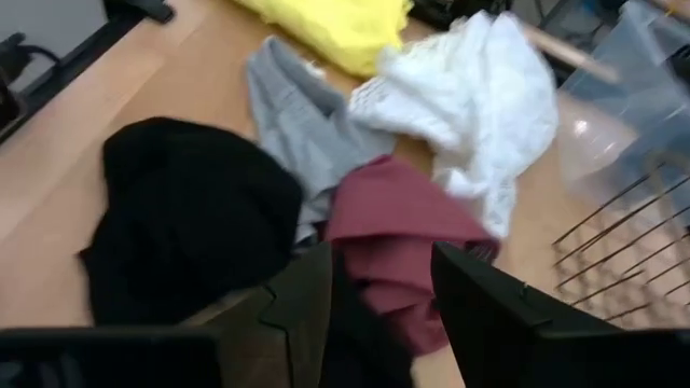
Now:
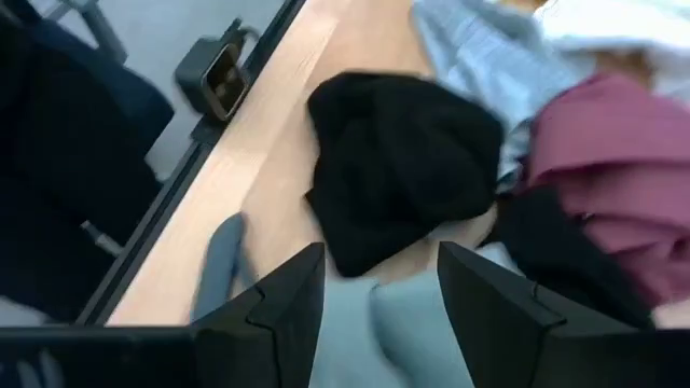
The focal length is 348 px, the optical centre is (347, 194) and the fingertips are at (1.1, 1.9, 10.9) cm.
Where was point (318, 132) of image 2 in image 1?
[108, 182]
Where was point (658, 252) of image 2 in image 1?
[418, 312]
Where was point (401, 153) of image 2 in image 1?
[189, 217]
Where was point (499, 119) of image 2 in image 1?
[303, 186]
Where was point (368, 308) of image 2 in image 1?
out of view
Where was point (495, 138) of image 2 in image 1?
[295, 204]
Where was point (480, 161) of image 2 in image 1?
[276, 226]
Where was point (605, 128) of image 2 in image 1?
[385, 204]
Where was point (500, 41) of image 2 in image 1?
[314, 113]
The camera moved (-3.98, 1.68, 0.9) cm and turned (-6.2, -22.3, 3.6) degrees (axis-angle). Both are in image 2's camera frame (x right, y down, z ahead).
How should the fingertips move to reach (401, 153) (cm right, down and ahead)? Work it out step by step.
Same point in image 1: (189, 217)
Lens distortion: small
Corrected for the turn = (189, 217) rotated by (6.2, 22.3, -3.6) degrees = (335, 183)
Shift in x = 335 − 401 = -66 px
Pixels from centre = 335 − 347 = -12 px
Depth = (focal length × move right − pixels from centre × move ahead) ÷ shift = (348 × (-3.98) − (-12) × 0.9) ÷ (-66) = (-1385.04 − (-10.8)) ÷ (-66) = -1374.24 ÷ (-66) = 20.8 cm
Right of the camera = (x − centre x) × depth ÷ focal length = (401 − 347) × 20.8 ÷ 348 = 3.2 cm
Down from the camera = (y − centre y) × depth ÷ focal length = (153 − 194) × 20.8 ÷ 348 = -2.5 cm
Offset = (right, down, depth) − fingertips = (3.2, -2.5, 20.8) − (1.1, 1.9, 10.9) = (2.1, -4.4, 9.9) cm
Between the fingers? no
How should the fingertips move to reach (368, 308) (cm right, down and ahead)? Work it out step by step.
Same point in image 1: out of view, so can't triangulate
Estimated depth ≈ 14.5 cm
Right of the camera = (x − centre x) × depth ÷ focal length = (368 − 347) × 14.5 ÷ 348 = 0.9 cm
Down from the camera = (y − centre y) × depth ÷ focal length = (308 − 194) × 14.5 ÷ 348 = 4.8 cm
Offset = (right, down, depth) − fingertips = (0.9, 4.8, 14.5) − (1.1, 1.9, 10.9) = (-0.2, 2.9, 3.6) cm
Between the fingers? no
